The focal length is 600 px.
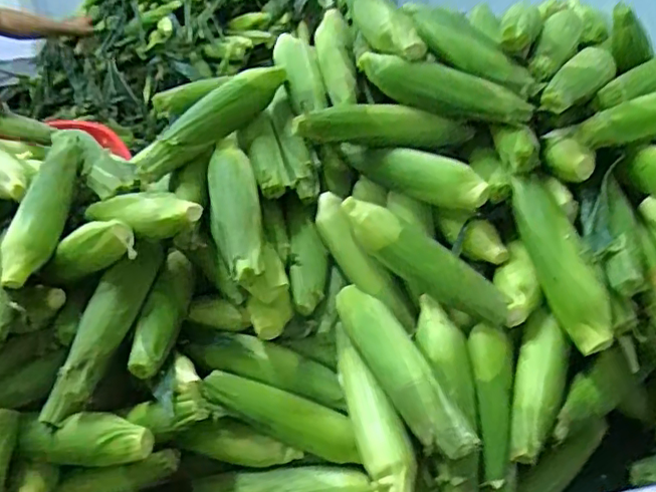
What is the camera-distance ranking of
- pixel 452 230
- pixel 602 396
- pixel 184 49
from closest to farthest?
pixel 602 396, pixel 452 230, pixel 184 49

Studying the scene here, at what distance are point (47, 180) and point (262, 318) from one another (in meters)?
0.350

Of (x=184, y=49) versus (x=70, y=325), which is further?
(x=184, y=49)

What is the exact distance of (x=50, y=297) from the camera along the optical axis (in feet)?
2.475

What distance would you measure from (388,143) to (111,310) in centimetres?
39.6

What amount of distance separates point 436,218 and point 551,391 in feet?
0.794

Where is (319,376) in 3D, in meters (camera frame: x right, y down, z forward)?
(-0.010, 0.154, 0.706)

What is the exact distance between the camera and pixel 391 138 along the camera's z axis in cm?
78.3

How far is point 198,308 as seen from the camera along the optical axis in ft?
2.632

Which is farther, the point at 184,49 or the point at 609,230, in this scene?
the point at 184,49

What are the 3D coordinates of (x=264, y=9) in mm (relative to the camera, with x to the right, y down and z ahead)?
(-222, -831, 2097)

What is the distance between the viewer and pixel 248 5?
6.669ft

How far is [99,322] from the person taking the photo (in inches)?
26.91

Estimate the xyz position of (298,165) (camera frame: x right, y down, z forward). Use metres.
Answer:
(-0.039, -0.109, 0.802)

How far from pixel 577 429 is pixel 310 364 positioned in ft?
0.993

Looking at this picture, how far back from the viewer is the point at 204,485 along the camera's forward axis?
0.718 m

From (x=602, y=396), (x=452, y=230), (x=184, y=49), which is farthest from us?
(x=184, y=49)

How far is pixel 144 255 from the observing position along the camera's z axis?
69.7cm

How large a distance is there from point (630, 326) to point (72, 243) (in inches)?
25.34

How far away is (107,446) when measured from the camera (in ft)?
2.123

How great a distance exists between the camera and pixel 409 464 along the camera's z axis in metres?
0.591

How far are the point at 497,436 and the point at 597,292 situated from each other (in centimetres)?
18.7

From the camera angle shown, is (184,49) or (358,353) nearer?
(358,353)
